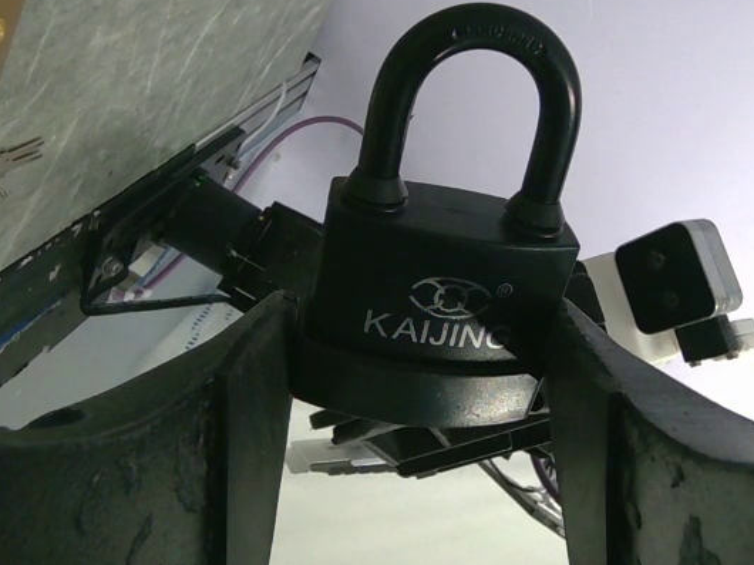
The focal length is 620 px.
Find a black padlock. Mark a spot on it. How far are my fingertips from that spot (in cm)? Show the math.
Where the fingertips would meet: pixel (427, 305), depth ~ 14.9 cm
Black padlock: pixel (447, 261), depth ~ 11.7 cm
Forward = object depth - fingertip depth = 11.7 - 14.9 = -3.2 cm
Right of the fingertips ~ 0.5 cm
Down from the fingertips ~ -1.2 cm
Distance = sqrt(forward**2 + right**2 + down**2) = sqrt((-3.2)**2 + 0.5**2 + (-1.2)**2) = 3.5 cm
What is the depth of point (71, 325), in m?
0.438
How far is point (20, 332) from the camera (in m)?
0.366
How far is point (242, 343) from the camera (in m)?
0.105
